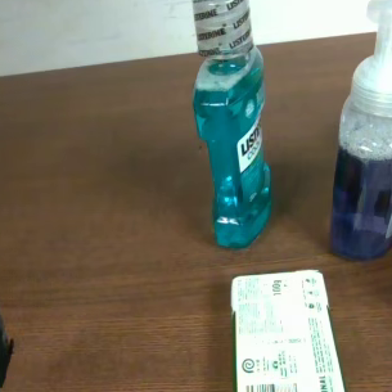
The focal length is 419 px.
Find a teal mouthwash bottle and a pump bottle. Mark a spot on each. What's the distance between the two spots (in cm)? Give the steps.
Teal mouthwash bottle: at (234, 138), depth ~ 25.3 cm
Pump bottle: at (377, 138), depth ~ 23.1 cm
Offset across the image ~ 7.8 cm
Depth offset = 25.3 - 23.1 = 2.2 cm
Distance = sqrt(offset across the image**2 + depth offset**2) = sqrt(7.8**2 + 2.2**2) = 8.1 cm
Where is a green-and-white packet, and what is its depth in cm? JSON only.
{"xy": [285, 343], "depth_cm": 23.1}
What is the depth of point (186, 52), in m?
0.589
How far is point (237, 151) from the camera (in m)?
0.260
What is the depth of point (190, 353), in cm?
25.4
